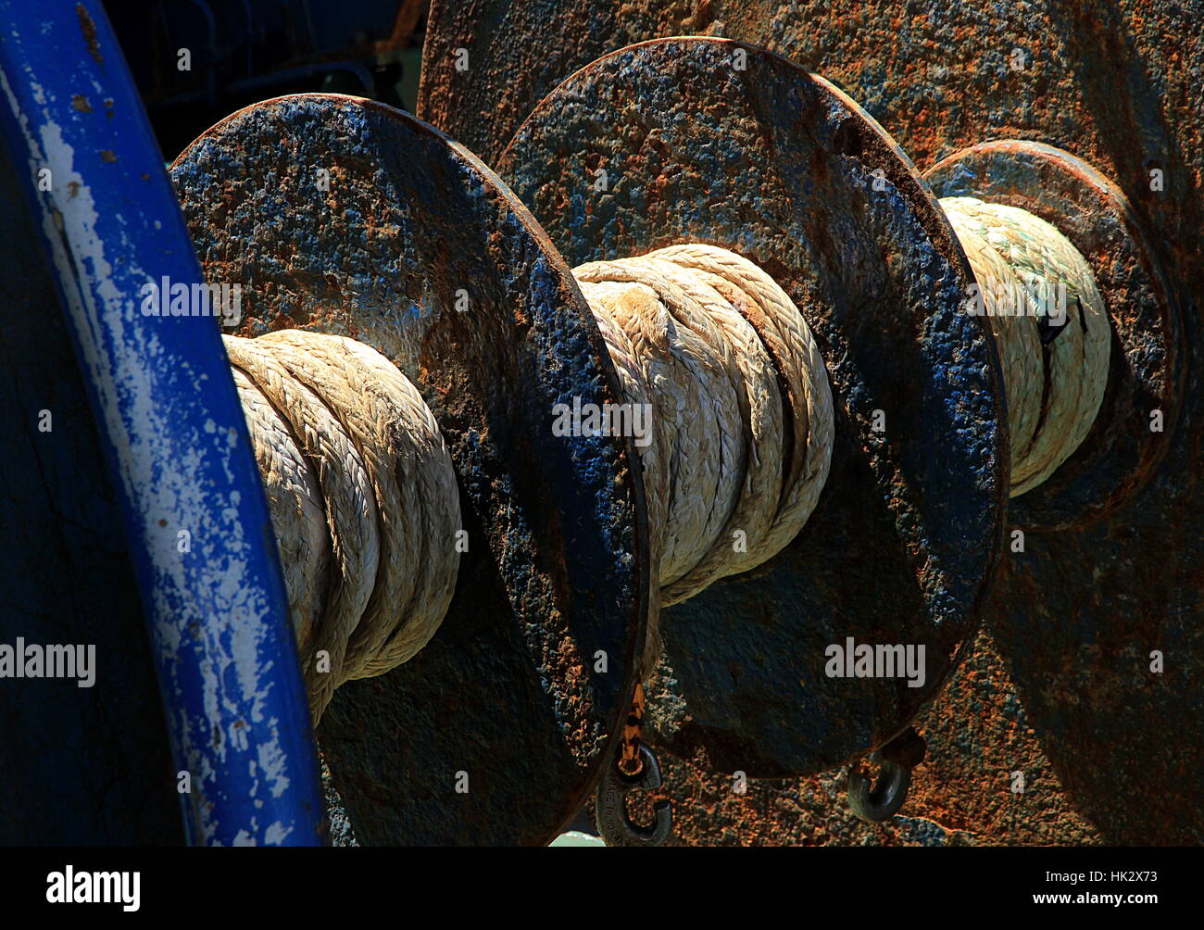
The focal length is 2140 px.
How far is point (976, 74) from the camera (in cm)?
218.7
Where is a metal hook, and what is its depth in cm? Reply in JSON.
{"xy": [618, 805], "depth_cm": 185.0}
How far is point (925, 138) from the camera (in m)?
2.250
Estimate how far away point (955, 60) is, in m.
2.200
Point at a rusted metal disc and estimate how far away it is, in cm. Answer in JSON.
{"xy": [492, 401], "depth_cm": 172.2}
